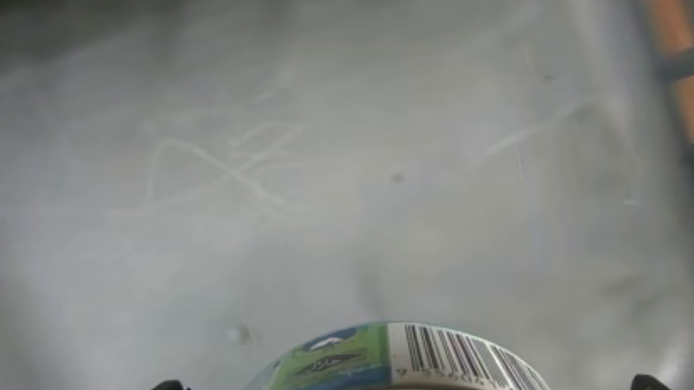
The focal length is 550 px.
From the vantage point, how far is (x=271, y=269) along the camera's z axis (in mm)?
186

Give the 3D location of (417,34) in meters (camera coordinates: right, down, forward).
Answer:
(0.025, -0.056, 0.191)

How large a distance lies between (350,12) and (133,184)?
8.9cm

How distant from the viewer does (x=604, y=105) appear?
20.8 centimetres

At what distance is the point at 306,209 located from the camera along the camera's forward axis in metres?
0.188

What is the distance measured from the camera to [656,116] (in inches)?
8.20

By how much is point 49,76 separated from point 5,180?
1.30 inches

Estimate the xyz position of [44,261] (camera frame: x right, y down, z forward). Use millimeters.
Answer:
(-90, 20, 174)

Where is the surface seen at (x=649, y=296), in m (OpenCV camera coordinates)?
(0.125, 0.042, 0.210)

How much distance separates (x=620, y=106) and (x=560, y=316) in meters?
0.088

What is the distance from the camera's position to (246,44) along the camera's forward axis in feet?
0.592

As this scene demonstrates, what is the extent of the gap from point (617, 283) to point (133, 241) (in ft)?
0.590

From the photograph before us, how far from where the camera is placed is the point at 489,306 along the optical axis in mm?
200

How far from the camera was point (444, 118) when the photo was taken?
0.642 ft

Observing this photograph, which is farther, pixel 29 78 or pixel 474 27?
pixel 474 27

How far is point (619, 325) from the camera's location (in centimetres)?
20.9

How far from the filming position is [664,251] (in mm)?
212

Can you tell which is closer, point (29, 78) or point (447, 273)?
point (29, 78)

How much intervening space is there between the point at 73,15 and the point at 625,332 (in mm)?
224

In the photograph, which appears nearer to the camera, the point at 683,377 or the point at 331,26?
the point at 331,26

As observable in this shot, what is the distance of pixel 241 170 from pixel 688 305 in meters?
0.188
